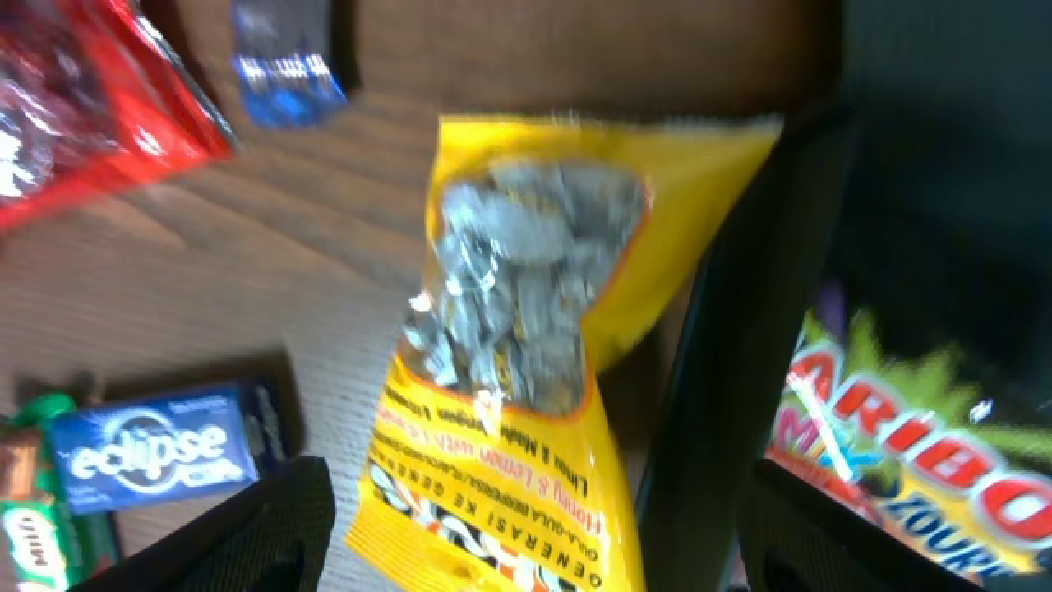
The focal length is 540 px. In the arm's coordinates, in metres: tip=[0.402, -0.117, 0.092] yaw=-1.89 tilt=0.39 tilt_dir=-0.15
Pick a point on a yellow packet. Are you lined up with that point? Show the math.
Yellow packet: at (579, 206)
Where the gripper would land: (536, 423)
Error right in the picture ≈ 0.010 m
Error up in the picture ≈ 0.053 m
Picture right, in the arm's axes = (cos(yaw), sin(yaw)) = (cos(-1.89), sin(-1.89)) = (-0.314, -0.949)
Picture up, in the arm's axes = (-sin(yaw), cos(yaw)) = (0.949, -0.314)
Move = error right × picture right + error up × picture up = 0.010 × (-0.314, -0.949) + 0.053 × (0.949, -0.314) = (0.047, -0.026) m
New position = tip + move = (0.402, -0.117) + (0.047, -0.026) = (0.449, -0.143) m
Length of the move = √(0.047² + (-0.026)²) = 0.054 m
Lined up (within 0.02 m)? 0.054 ≥ 0.02, so no
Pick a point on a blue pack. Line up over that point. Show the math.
Blue pack: at (184, 444)
Where the gripper would land: (536, 423)
Error right in the picture ≈ -0.125 m
Error up in the picture ≈ -0.027 m
Picture right, in the arm's axes = (cos(yaw), sin(yaw)) = (cos(-1.89), sin(-1.89)) = (-0.314, -0.949)
Picture up, in the arm's axes = (-sin(yaw), cos(yaw)) = (0.949, -0.314)
Move = error right × picture right + error up × picture up = -0.125 × (-0.314, -0.949) + (-0.027) × (0.949, -0.314) = (0.014, 0.127) m
New position = tip + move = (0.402, -0.117) + (0.014, 0.127) = (0.416, 0.010) m
Length of the move = √(0.014² + 0.127²) = 0.128 m
Lined up before moving (within 0.02 m)? 0.128 ≥ 0.02, so no
